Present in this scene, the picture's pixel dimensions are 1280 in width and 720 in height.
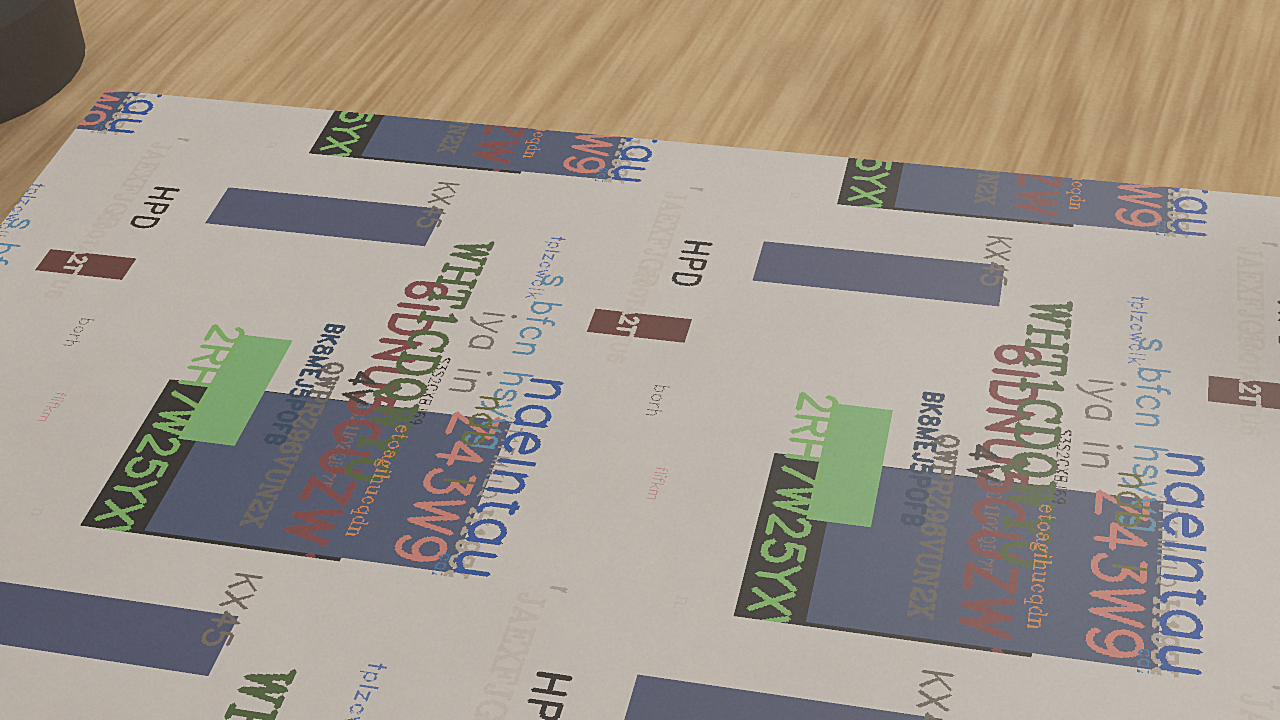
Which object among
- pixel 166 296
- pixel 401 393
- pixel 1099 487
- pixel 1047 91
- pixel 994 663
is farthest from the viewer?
pixel 1047 91

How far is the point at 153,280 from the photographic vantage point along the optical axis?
32.3 cm

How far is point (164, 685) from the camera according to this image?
0.26 m

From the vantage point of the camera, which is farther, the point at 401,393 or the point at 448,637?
the point at 401,393

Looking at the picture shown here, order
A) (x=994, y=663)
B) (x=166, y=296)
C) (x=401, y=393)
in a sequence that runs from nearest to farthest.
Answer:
(x=994, y=663) → (x=401, y=393) → (x=166, y=296)

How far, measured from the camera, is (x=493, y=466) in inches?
11.24

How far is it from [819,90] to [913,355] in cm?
9.2

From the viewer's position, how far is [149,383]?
0.30 metres

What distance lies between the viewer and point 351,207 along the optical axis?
1.103 feet

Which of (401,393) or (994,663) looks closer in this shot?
(994,663)

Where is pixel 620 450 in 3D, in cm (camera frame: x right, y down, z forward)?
(-0.3, 1.3, 28.7)

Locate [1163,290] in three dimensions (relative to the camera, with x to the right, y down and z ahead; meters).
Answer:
(0.083, -0.011, 0.310)

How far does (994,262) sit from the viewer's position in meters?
0.32

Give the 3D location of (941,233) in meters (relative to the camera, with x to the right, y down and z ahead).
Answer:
(0.050, -0.021, 0.324)

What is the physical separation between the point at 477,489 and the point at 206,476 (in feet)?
0.13

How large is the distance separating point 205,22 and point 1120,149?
0.19 metres

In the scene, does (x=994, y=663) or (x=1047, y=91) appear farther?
(x=1047, y=91)

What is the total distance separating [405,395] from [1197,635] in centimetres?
12.0

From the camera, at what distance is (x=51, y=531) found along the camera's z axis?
279mm

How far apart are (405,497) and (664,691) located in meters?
0.05

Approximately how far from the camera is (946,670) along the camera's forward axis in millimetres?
253

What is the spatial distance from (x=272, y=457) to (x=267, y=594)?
0.03 m

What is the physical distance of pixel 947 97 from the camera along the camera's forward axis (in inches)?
14.67
